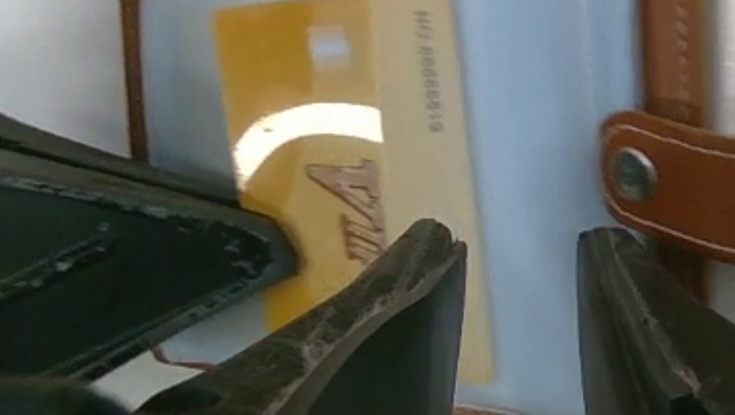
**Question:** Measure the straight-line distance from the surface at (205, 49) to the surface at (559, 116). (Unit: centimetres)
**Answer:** 10.0

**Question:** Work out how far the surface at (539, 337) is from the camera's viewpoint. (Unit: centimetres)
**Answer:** 17.5

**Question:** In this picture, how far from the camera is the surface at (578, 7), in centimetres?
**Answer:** 15.9

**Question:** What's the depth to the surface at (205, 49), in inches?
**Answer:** 8.9

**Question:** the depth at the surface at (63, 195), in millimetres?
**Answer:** 191

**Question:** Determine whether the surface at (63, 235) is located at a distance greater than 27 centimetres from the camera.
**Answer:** nope

